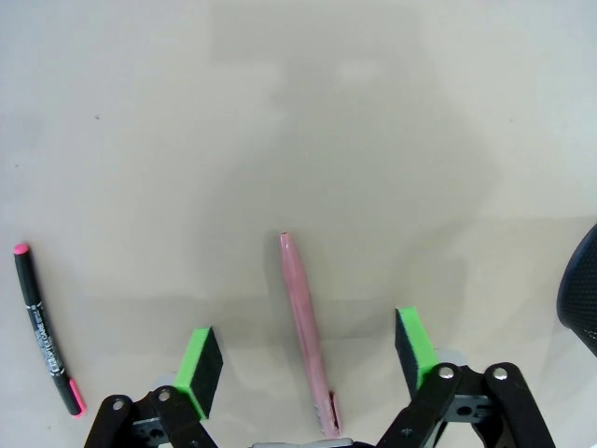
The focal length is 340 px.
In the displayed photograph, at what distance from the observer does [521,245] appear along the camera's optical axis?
0.464 feet

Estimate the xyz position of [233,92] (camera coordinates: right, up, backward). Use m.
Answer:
(-0.025, 0.051, -0.116)

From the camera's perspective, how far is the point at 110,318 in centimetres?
15.4

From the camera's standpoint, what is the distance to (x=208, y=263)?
142 millimetres

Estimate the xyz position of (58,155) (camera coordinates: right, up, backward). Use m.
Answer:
(-0.109, 0.034, -0.121)

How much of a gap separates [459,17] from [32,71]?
0.184 meters

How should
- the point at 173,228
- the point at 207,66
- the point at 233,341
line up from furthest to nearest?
the point at 233,341 → the point at 173,228 → the point at 207,66

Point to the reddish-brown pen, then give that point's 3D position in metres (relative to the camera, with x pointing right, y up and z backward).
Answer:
[304, 326], at (0.001, -0.043, -0.151)

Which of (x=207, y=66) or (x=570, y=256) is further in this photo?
(x=570, y=256)

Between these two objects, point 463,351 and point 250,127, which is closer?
point 250,127

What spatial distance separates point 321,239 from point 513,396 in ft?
0.307

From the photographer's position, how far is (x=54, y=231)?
13.5cm

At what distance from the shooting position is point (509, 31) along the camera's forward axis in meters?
0.104

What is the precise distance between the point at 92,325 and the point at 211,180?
4.33 inches

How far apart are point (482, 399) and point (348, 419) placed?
4.69 inches

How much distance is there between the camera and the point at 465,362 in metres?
0.105

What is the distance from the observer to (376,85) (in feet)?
0.378

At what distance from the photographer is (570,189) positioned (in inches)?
5.14
